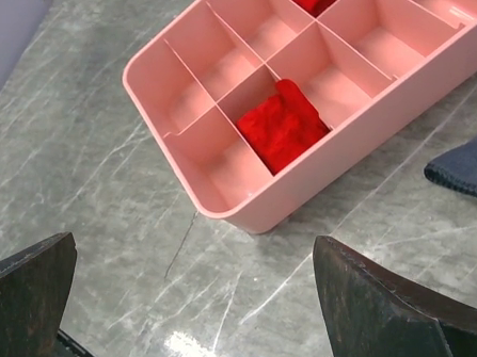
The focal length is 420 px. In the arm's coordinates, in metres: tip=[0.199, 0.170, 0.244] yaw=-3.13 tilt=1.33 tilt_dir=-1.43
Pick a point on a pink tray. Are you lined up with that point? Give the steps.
Pink tray: pixel (419, 23)
Where the gripper would land if it went straight down: (345, 319)
Error right in the image ≈ 0.103 m
Error up in the image ≈ 0.230 m
Image right, in the arm's axes = (cos(yaw), sin(yaw)) = (cos(-3.13), sin(-3.13)) = (-1.000, -0.012)
Image up, in the arm's axes = (-sin(yaw), cos(yaw)) = (0.012, -1.000)
Move = error right × image right + error up × image up = 0.103 × (-1.000, -0.012) + 0.230 × (0.012, -1.000) = (-0.100, -0.231) m
Target = tip + move = (0.199, 0.170) + (-0.100, -0.231) = (0.099, -0.061) m
Length of the move = √((-0.100)² + (-0.231)²) = 0.252 m
Lined up (within 0.02 m)? 0.252 ≥ 0.02, so no
